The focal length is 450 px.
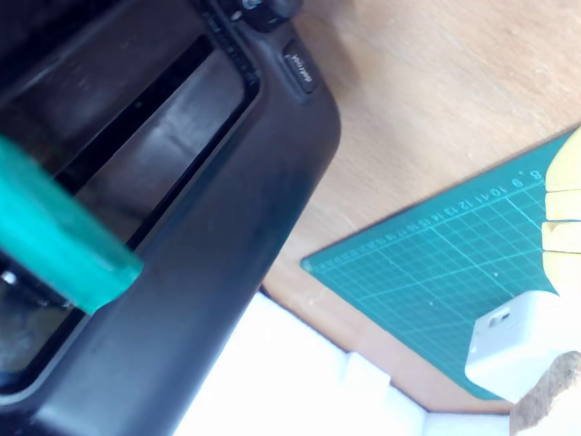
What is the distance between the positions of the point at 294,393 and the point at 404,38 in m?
0.489

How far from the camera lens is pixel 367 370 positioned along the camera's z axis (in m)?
0.663

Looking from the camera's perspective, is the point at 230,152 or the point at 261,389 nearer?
the point at 230,152

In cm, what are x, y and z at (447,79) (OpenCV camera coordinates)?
(9.9, -8.7, 28.4)

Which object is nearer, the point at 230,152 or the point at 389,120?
the point at 230,152

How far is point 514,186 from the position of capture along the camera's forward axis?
0.317 m

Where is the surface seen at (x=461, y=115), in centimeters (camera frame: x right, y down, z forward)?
(11.3, -6.8, 29.8)

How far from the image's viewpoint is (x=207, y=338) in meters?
0.208

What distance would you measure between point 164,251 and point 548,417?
33.5 cm

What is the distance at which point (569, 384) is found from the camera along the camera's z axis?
32.4 cm

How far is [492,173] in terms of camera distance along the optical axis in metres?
0.318

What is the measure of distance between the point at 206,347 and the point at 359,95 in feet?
0.692

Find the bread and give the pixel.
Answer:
(575,387)

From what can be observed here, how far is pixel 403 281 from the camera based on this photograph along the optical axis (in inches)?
18.63

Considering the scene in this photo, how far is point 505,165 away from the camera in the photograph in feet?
1.012

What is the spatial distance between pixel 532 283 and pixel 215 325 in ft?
0.968

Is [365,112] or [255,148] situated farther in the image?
[365,112]

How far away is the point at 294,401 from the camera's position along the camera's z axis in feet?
1.997

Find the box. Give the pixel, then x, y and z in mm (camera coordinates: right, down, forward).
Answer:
(517, 348), at (186, 107, 365)
